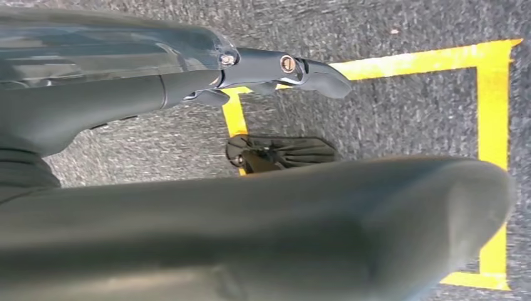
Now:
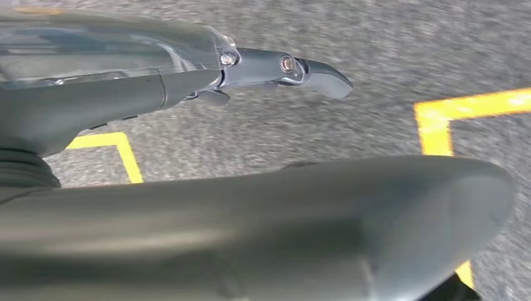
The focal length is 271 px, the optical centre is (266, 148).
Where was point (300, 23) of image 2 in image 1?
out of view
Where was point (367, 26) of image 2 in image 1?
out of view
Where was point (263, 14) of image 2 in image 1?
out of view
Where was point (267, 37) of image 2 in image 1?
out of view
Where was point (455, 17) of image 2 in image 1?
out of view
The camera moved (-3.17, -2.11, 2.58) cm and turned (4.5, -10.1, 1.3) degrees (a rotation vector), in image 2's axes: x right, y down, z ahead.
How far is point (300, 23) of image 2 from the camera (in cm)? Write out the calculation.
Same point in image 1: out of view, so can't triangulate
Depth ≈ 33.2 cm
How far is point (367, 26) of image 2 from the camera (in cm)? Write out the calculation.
Same point in image 1: out of view, so can't triangulate
Depth ≈ 30.8 cm
